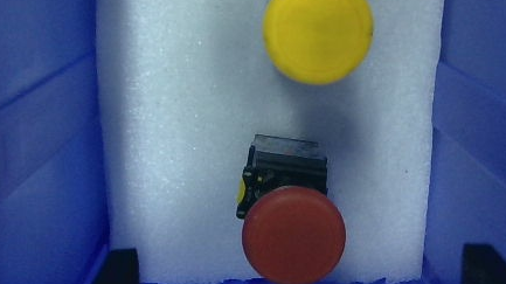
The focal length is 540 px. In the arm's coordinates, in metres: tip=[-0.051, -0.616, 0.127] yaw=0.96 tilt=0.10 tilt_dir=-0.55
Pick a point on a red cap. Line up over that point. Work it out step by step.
Red cap: at (293, 227)
Going straight down, the gripper lands at: (290, 220)
Error right in the image ≈ 0.001 m
Error up in the image ≈ -0.002 m
Image right, in the arm's axes = (cos(yaw), sin(yaw)) = (cos(0.96), sin(0.96)) = (0.574, 0.819)
Image up, in the arm's axes = (-sin(yaw), cos(yaw)) = (-0.819, 0.574)
Move = error right × image right + error up × image up = 0.001 × (0.574, 0.819) + (-0.002) × (-0.819, 0.574) = (0.002, 0.000) m
Goal = tip + move = (-0.051, -0.616) + (0.002, 0.000) = (-0.049, -0.616) m
Distance to move = √(0.002² + 0.000²) = 0.002 m
Lined up to begin with (within 0.02 m)? 0.002 < 0.02, so yes
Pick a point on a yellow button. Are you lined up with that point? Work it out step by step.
Yellow button: at (317, 19)
Going straight down, the gripper lands at: (290, 220)
Error right in the image ≈ 0.008 m
Error up in the image ≈ 0.070 m
Image right, in the arm's axes = (cos(yaw), sin(yaw)) = (cos(0.96), sin(0.96)) = (0.574, 0.819)
Image up, in the arm's axes = (-sin(yaw), cos(yaw)) = (-0.819, 0.574)
Move = error right × image right + error up × image up = 0.008 × (0.574, 0.819) + 0.070 × (-0.819, 0.574) = (-0.053, 0.047) m
Goal = tip + move = (-0.051, -0.616) + (-0.053, 0.047) = (-0.104, -0.569) m
Distance to move = √((-0.053)² + 0.047²) = 0.071 m
Lined up (within 0.02 m)? 0.071 ≥ 0.02, so no
